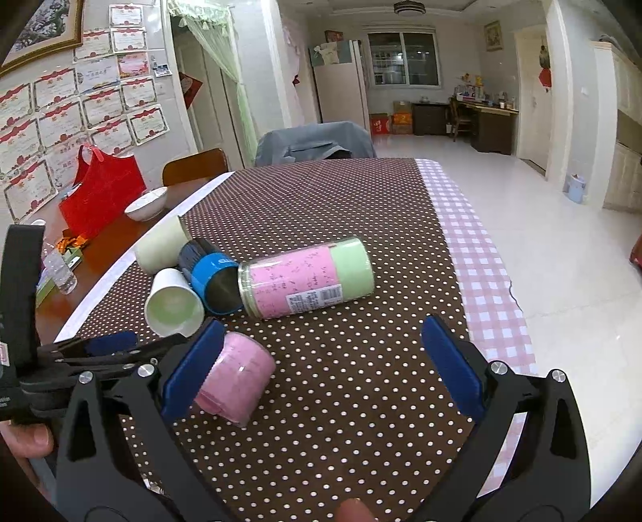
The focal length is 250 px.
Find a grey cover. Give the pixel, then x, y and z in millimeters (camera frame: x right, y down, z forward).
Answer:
(317, 140), at (-21, -433, 936)

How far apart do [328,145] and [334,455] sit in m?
0.965

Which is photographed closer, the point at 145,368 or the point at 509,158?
the point at 145,368

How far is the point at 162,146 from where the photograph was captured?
3.872 feet

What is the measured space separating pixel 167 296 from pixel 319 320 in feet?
0.586

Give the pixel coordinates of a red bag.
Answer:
(100,192)

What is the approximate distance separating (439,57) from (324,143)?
14.715 ft

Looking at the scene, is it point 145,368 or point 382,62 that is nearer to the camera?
point 145,368

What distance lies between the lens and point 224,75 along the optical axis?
180.1cm

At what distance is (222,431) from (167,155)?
155.4 centimetres

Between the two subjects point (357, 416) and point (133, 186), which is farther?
point (133, 186)

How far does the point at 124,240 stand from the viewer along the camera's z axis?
0.538 meters

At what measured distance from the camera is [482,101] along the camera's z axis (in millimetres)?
3136

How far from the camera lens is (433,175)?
0.540m

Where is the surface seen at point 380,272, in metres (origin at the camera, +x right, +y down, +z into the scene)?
(0.072, 0.030, 0.301)

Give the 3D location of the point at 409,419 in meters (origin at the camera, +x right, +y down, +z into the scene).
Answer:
(0.069, 0.136, 0.154)

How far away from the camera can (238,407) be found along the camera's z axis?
0.148m

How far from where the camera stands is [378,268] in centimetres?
30.9

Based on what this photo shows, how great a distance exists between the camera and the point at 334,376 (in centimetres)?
20.1
